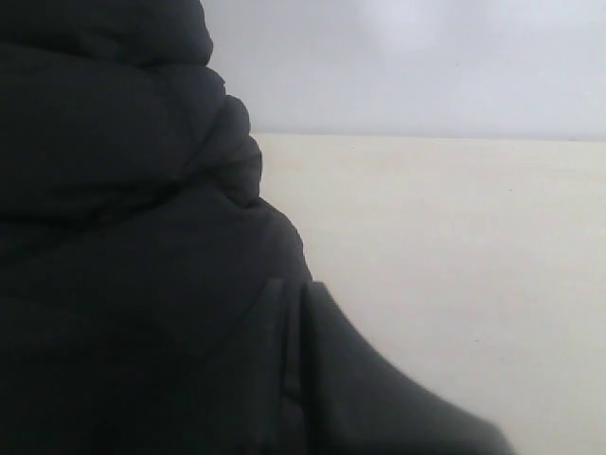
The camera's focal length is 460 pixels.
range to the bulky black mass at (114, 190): 140 millimetres
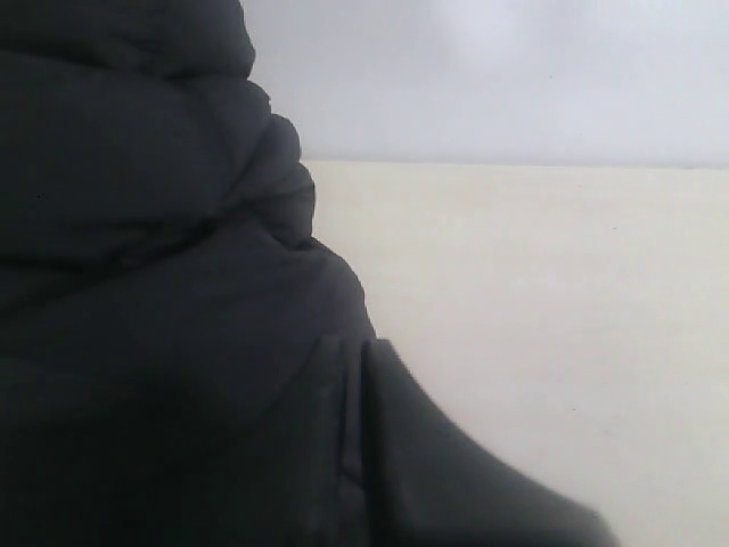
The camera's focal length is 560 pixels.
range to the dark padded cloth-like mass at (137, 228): 142 millimetres
